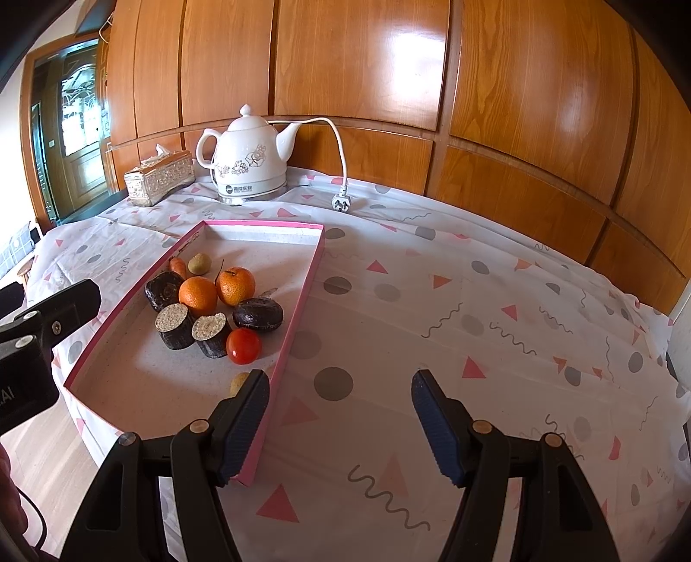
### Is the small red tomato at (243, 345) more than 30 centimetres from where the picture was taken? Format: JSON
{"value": false}

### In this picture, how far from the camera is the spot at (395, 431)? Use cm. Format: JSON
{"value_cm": 17.3}

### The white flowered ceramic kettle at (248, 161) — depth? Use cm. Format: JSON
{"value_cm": 41.4}

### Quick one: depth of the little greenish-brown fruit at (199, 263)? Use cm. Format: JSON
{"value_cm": 27.5}

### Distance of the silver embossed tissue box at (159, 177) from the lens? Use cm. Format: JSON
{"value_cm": 48.4}

